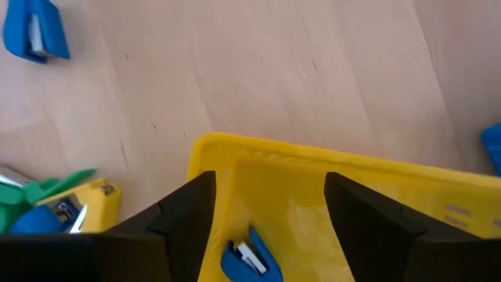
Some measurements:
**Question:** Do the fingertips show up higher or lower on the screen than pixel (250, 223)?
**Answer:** In the picture, the fingertips appear higher than pixel (250, 223).

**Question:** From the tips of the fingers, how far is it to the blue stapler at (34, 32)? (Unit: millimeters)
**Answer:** The blue stapler at (34, 32) is 163 mm away.

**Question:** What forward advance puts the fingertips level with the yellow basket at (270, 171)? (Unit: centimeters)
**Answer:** 4.2 cm in the pointing direction.

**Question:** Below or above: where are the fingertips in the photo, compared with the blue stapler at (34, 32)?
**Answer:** The fingertips appear below the blue stapler at (34, 32) in the photo.

